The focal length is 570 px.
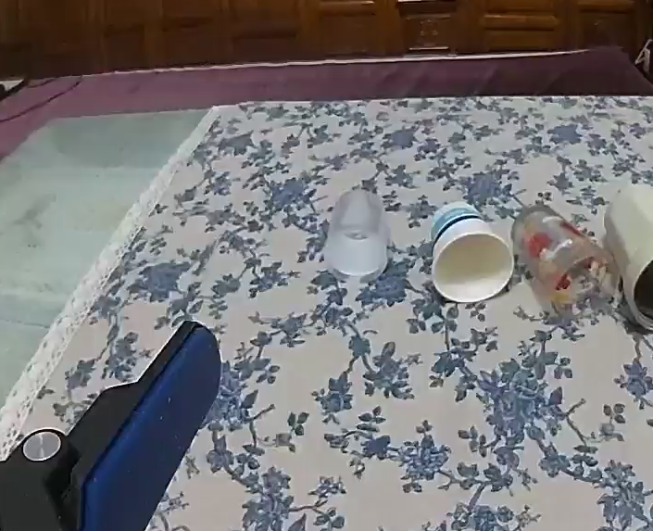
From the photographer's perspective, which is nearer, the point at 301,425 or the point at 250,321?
the point at 301,425

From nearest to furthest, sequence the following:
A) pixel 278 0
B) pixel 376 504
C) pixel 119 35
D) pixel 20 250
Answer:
pixel 376 504 → pixel 20 250 → pixel 278 0 → pixel 119 35

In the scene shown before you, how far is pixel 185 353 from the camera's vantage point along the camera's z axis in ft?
0.352

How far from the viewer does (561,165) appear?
0.662 metres

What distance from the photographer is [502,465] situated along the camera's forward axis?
0.361 meters

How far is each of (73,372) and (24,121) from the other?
1.148 meters

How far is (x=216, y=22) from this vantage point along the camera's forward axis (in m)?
1.544

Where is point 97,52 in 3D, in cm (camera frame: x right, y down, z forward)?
(-77.6, -64.4, 166.2)

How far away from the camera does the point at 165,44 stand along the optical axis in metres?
1.604

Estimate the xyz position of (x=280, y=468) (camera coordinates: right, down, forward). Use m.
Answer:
(-0.037, 0.144, 0.387)

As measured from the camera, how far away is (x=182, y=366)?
10.6cm

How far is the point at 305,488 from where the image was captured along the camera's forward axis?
372 millimetres

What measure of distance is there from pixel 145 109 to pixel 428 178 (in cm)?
89.0

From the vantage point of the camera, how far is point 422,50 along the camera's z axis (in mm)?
1448

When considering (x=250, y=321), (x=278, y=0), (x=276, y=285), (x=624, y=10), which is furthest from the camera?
(x=278, y=0)

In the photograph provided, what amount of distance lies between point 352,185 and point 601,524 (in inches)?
18.90

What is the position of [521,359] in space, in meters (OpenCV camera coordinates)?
(0.153, 0.079, 0.435)

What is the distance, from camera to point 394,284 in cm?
53.3

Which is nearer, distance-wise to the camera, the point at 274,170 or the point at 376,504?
the point at 376,504

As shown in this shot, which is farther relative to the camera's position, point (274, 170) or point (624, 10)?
point (624, 10)

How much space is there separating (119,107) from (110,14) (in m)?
0.485

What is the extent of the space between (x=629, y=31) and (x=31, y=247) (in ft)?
4.883

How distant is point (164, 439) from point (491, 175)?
629mm
